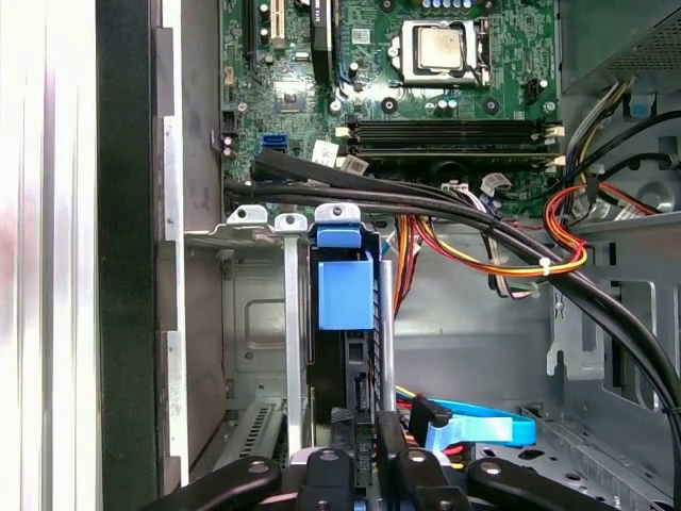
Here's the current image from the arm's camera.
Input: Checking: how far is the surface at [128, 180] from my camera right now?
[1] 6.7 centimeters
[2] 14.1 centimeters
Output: 2
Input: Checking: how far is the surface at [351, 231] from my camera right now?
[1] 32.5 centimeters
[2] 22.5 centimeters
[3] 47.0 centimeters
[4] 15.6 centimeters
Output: 4
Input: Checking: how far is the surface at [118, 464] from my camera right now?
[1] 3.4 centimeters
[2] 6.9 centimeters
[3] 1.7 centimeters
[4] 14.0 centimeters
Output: 4
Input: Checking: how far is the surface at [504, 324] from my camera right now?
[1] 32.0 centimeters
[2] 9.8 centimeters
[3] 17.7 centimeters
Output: 1
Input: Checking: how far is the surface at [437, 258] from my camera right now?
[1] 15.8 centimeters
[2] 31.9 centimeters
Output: 2
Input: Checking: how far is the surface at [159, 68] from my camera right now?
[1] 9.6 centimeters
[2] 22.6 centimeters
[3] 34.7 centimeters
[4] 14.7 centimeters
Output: 4
